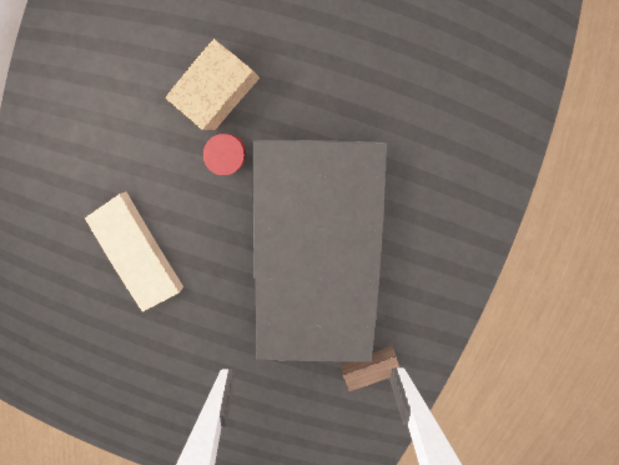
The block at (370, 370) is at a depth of 0.49 meters.
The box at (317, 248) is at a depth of 0.44 meters.
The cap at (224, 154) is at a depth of 0.44 meters.
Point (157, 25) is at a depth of 0.42 meters.
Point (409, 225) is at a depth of 0.47 meters.
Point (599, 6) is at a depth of 1.21 meters.
